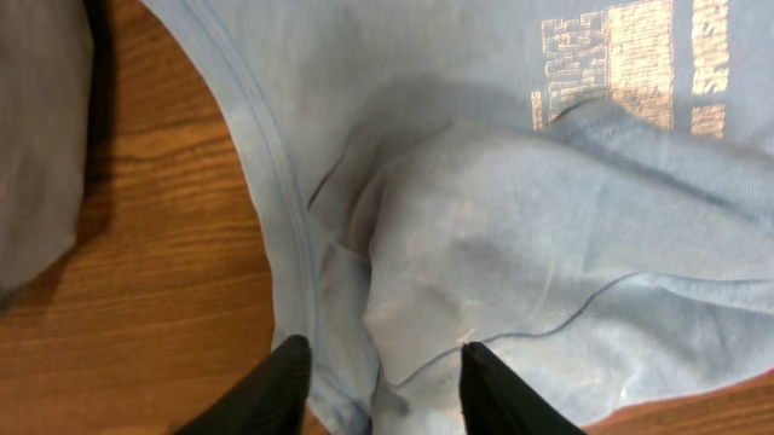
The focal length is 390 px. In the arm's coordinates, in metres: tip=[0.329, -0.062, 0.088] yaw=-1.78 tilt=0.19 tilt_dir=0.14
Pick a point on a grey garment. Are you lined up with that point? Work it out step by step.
Grey garment: pixel (44, 25)
Spot straight below the gripper: (398, 243)
Offset right in the picture: about -0.125 m
Offset up in the picture: about 0.085 m
Picture right, in the arm's axes = (cos(yaw), sin(yaw)) = (cos(-1.78), sin(-1.78)) = (-0.208, -0.978)
Picture up, in the arm's axes = (-sin(yaw), cos(yaw)) = (0.978, -0.208)
Move = offset right * picture right + offset up * picture up = -0.125 * (-0.208, -0.978) + 0.085 * (0.978, -0.208) = (0.109, 0.105) m
Goal = tip + move = (0.329, -0.062) + (0.109, 0.105) = (0.438, 0.043) m
Length of the move = sqrt(0.109^2 + 0.105^2) = 0.151 m
Lined up (within 0.02 m)? 0.151 >= 0.02, so no
